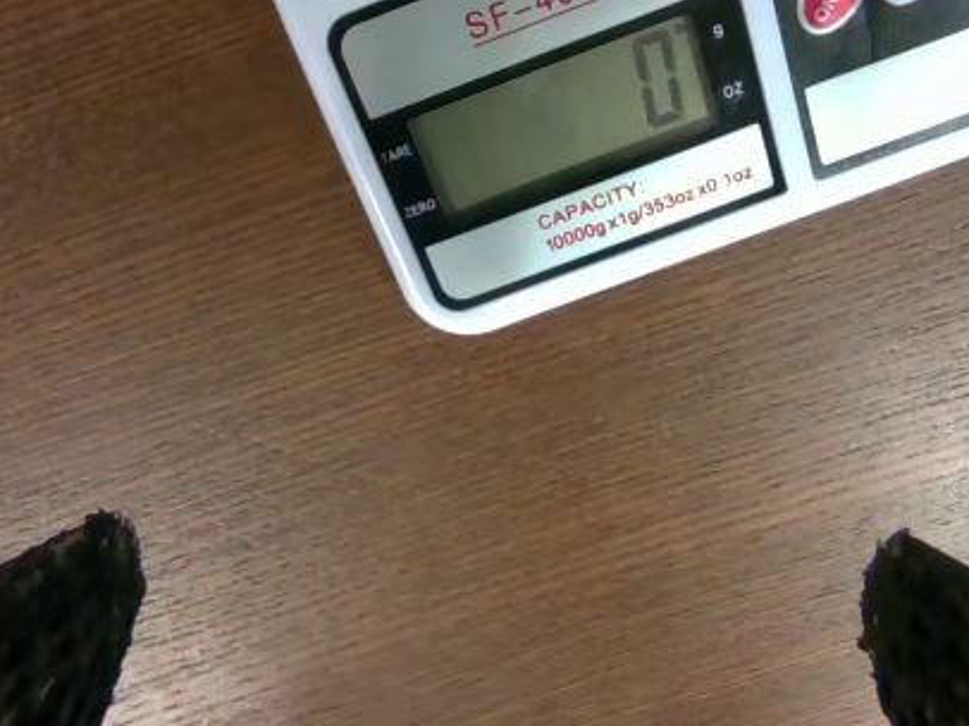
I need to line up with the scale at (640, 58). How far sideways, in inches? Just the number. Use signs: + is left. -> -0.9
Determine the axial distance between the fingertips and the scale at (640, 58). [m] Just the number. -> 0.068
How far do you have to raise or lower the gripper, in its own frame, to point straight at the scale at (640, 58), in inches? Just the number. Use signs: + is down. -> -2.0
